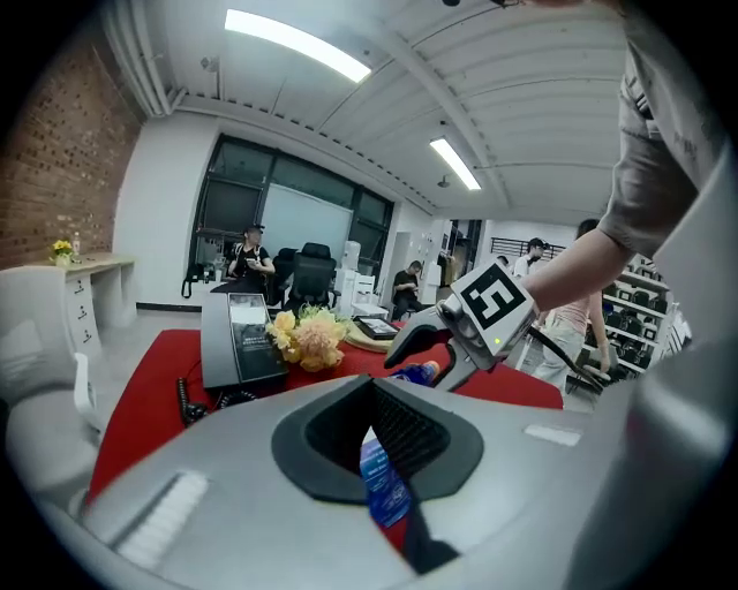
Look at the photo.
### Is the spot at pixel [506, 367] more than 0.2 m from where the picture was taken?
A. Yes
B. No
A

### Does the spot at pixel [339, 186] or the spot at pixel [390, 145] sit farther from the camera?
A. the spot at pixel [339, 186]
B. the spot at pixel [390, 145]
A

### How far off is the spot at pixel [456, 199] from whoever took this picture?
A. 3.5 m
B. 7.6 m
A

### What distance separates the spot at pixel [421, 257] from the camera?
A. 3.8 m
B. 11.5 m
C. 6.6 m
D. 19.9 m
A

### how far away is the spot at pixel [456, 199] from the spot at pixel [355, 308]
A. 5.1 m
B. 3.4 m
B

